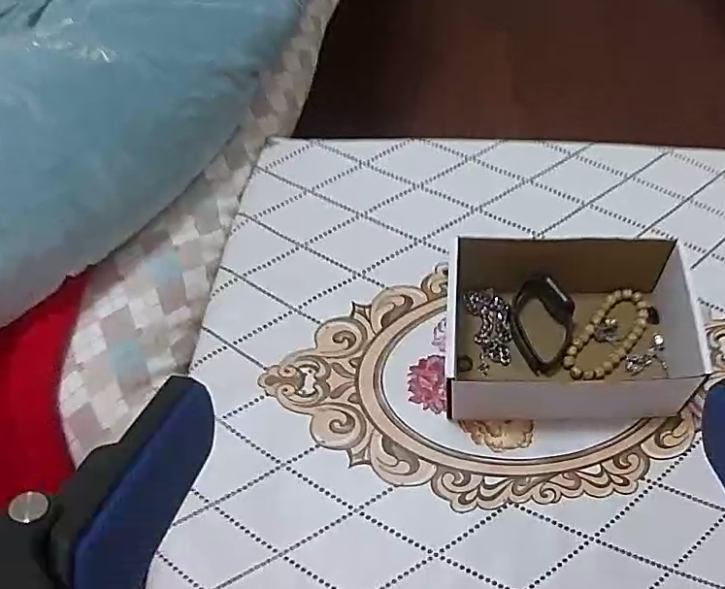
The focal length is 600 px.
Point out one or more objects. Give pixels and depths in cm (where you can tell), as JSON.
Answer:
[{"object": "white cardboard box", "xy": [572, 395], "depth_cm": 37.0}, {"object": "silver chain", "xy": [494, 325]}, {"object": "blue duvet", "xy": [14, 92], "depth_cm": 42.8}, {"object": "wooden bead bracelet", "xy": [610, 337]}]

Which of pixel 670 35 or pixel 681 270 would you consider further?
pixel 670 35

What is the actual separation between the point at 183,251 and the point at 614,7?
4.984 feet

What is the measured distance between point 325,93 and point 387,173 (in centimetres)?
85.0

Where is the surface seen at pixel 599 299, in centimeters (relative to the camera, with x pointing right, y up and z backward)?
(19.2, -0.7, -46.0)

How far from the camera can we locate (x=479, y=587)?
0.355 metres

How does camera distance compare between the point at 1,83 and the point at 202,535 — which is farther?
the point at 1,83

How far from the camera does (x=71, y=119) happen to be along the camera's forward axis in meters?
0.435

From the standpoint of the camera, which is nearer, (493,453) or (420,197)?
(493,453)

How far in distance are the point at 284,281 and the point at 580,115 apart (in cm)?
97.3

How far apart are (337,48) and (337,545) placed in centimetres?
133.4

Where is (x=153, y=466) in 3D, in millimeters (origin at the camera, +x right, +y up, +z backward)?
(-36, -30, -95)

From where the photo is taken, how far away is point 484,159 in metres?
0.564

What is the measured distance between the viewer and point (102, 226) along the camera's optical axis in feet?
1.476

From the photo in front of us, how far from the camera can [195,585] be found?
0.373 m

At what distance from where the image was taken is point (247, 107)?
606 millimetres

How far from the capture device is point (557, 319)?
0.453 metres

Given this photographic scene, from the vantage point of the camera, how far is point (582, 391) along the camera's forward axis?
0.365 metres
